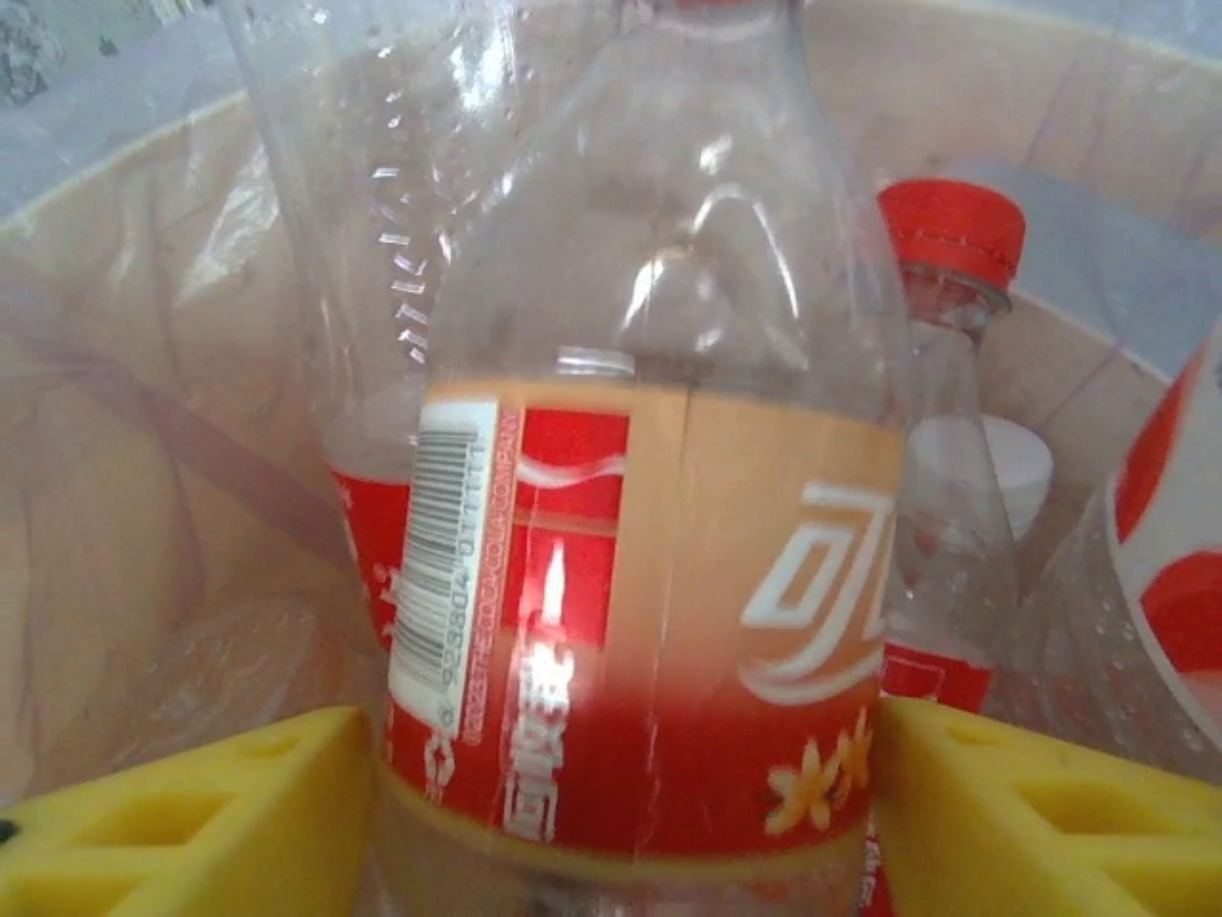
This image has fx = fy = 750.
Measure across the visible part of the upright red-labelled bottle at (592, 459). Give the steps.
Physical size ≈ 5.7 cm
Edges: (419, 442), (898, 490)
Apparent size = sqrt((898 - 419)^2 + (490 - 442)^2) = 481 px
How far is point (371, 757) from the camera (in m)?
0.09
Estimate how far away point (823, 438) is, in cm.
8.0
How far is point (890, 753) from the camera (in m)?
0.09
